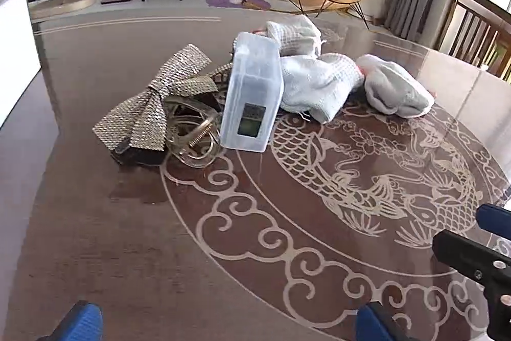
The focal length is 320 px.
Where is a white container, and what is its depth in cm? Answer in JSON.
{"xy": [254, 87], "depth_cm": 17.7}
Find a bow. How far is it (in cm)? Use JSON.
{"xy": [138, 120], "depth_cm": 17.7}
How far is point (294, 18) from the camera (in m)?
0.297
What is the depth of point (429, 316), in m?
0.153
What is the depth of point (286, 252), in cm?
17.4
